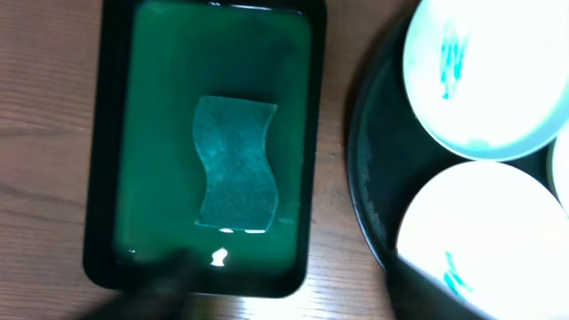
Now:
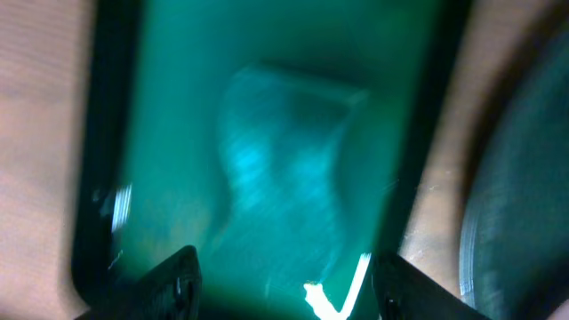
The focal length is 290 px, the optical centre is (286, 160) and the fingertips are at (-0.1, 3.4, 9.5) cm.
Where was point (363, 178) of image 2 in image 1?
[286, 155]
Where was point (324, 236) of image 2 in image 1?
[270, 190]
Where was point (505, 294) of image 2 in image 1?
[380, 214]
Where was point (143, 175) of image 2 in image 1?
[139, 176]
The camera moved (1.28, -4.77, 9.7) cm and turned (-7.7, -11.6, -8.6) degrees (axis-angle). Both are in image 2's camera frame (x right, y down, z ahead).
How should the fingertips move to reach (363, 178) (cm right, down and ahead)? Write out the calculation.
Same point in image 1: (286, 155)
Lens distortion: small
Corrected for the turn = (286, 155) rotated by (7.7, 11.6, 8.6) degrees = (350, 120)
Parallax in y = 120 - 178 = -58 px
Pixels from centre = 120 - 160 = -40 px
Depth = (focal length * move down - pixels from centre * move ahead) / parallax = (290 * (-4.77) - (-40) * 9.7) / (-58) = (-1383.3 - (-388)) / (-58) = -995.3 / (-58) = 17.2 cm
Right of the camera = (x - centre x) * depth / focal length = (363 - 286) * 17.2 / 290 = 4.6 cm
Down from the camera = (y - centre y) * depth / focal length = (178 - 160) * 17.2 / 290 = 1.1 cm
From the fingertips = (right, down, depth) - fingertips = (4.6, 1.1, 17.2) - (-0.1, 3.4, 9.5) = (4.7, -2.3, 7.7) cm
Is that point where the fingertips would close? no
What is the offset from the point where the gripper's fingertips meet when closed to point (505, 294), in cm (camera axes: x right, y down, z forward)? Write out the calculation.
Same point in image 1: (380, 214)
Lens distortion: small
Corrected for the turn = (380, 214) rotated by (7.7, 11.6, 8.6) degrees = (440, 196)
Parallax in y = 196 - 294 = -98 px
Pixels from centre = 196 - 160 = 36 px
Depth = (focal length * move down - pixels from centre * move ahead) / parallax = (290 * (-4.77) - 36 * 9.7) / (-98) = (-1383.3 - 349.2) / (-98) = -1732.5 / (-98) = 17.7 cm
Right of the camera: about 13.6 cm
Down from the camera: about 8.3 cm
From the fingertips = (right, down, depth) - fingertips = (13.6, 8.3, 17.7) - (-0.1, 3.4, 9.5) = (13.7, 4.9, 8.2) cm
Is that point where the fingertips would close? no
